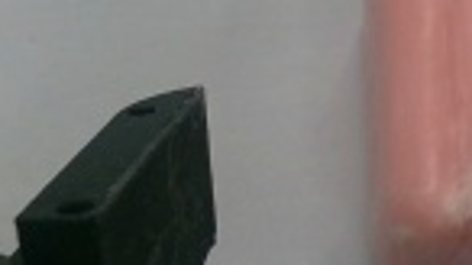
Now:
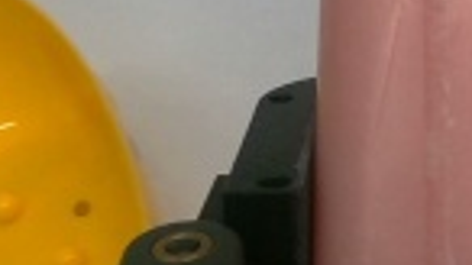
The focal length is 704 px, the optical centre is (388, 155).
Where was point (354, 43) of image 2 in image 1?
moved
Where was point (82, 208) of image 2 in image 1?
out of view
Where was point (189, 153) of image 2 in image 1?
out of view
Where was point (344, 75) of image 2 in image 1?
moved
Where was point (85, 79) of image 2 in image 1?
out of view
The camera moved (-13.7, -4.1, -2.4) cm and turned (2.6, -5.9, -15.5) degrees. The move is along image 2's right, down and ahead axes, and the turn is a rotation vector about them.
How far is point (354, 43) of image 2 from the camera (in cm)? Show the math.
In image 1: it moved, so can't triangulate
Estimated depth ≈ 8.6 cm
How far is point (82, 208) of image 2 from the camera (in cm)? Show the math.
In image 1: out of view, so can't triangulate
Estimated depth ≈ 16.7 cm
